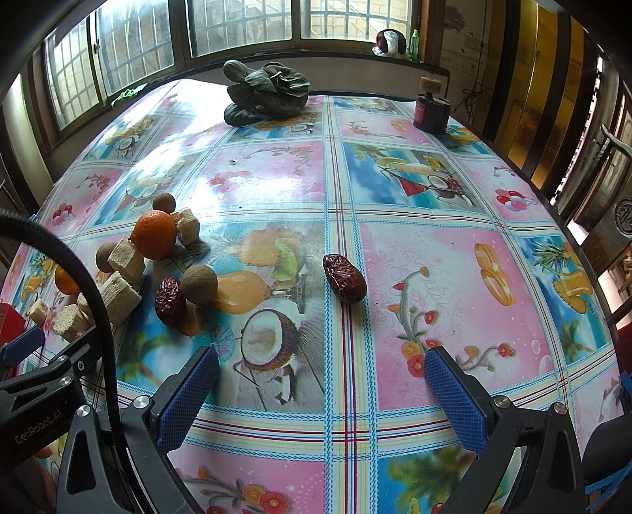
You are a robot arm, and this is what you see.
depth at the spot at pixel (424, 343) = 11.6 centimeters
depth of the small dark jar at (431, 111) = 27.5 centimeters
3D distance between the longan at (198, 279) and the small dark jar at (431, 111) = 38.2 centimeters
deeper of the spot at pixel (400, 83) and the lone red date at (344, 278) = the spot at pixel (400, 83)
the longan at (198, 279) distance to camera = 11.9 centimeters
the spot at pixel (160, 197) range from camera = 16.2 centimeters
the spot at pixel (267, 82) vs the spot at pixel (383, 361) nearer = the spot at pixel (383, 361)
